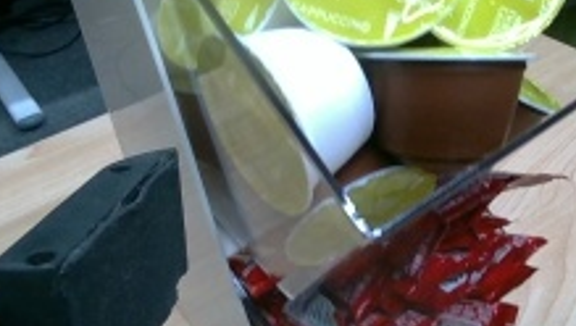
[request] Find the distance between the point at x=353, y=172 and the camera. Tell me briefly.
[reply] It's roughly 16.5 centimeters from the lens.
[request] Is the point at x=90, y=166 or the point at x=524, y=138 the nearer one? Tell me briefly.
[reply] It's the point at x=524, y=138.
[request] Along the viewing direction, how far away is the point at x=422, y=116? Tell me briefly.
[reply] The depth is 14.6 centimeters.
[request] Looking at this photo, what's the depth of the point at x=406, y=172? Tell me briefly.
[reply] 16.2 centimeters from the camera.
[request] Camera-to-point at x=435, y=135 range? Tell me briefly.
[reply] Close to 14.7 centimeters.
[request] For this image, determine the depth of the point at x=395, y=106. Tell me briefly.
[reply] The camera is 14.9 centimeters from the point at x=395, y=106.
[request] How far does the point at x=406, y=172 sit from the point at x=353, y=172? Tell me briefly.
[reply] approx 1.5 centimeters
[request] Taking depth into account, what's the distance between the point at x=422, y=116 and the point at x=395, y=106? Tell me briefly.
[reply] That's roughly 0.8 centimeters.
